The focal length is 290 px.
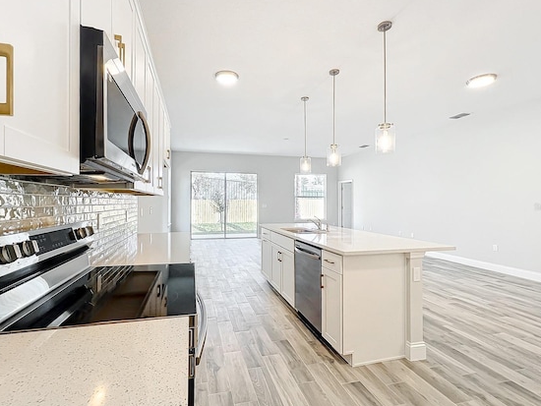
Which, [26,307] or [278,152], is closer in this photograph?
[26,307]

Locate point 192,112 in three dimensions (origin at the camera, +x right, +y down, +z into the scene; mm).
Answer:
(-1327, -1522, 4767)

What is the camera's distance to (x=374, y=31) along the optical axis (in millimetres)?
2534

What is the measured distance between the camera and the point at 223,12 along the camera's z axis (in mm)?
2220

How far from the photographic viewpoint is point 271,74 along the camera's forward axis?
3.33 m

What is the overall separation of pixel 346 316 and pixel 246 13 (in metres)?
2.43

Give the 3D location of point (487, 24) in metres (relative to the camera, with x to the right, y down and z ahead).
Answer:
(1.82, -1.50, 2.52)

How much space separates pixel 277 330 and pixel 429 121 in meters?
5.00

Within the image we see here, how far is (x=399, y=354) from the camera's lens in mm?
2277

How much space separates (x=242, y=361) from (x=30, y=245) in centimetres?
175

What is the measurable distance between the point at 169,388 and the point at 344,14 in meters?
2.62

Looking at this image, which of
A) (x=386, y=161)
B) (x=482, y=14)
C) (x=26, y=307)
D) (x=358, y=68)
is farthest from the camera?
(x=386, y=161)

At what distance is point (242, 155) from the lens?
9016 millimetres

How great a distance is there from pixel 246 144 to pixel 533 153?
5.49 meters

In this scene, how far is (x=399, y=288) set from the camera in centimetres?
227

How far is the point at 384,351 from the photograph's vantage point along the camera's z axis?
224cm

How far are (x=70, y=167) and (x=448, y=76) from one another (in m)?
4.09

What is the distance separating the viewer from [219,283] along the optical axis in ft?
13.7

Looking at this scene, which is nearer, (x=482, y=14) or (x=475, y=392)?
(x=475, y=392)

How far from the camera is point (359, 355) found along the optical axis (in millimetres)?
2165

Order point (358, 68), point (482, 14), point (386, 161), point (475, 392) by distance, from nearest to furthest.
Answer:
1. point (475, 392)
2. point (482, 14)
3. point (358, 68)
4. point (386, 161)

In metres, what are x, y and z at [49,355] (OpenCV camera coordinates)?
(-0.54, 0.37, 0.67)

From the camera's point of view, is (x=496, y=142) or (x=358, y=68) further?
(x=496, y=142)
